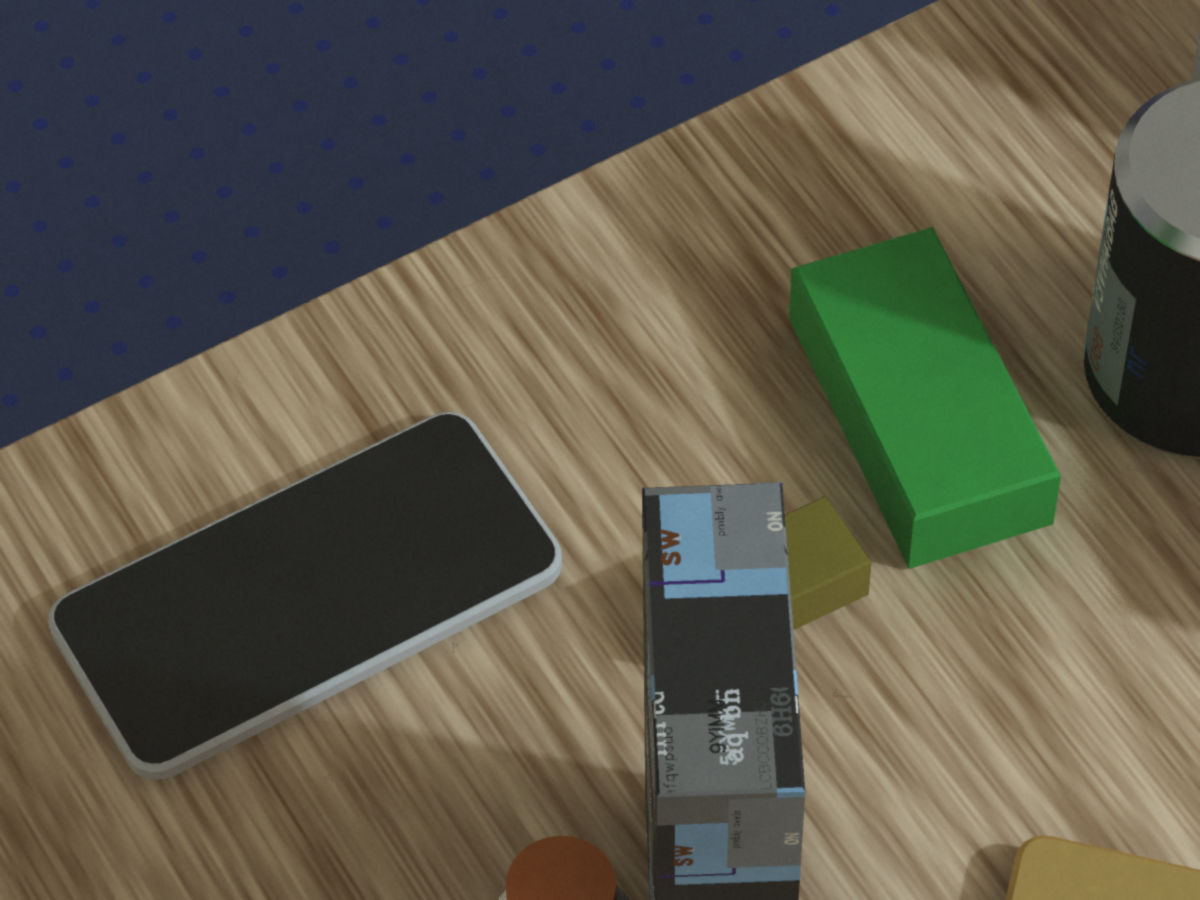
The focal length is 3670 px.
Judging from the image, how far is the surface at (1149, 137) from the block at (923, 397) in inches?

Somewhere around 4.4 in.

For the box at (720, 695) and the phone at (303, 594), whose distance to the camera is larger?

The phone sits farther back.

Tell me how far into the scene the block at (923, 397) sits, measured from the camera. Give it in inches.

Maybe 45.8 in.

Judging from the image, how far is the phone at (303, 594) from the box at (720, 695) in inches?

My estimate is 9.7 in.

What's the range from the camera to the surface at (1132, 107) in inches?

Somewhere near 50.0 in.

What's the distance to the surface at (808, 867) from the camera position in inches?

Maybe 43.4 in.

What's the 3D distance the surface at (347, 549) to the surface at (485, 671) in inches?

Around 2.4 in, point to point.

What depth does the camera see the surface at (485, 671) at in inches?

Around 45.0 in.

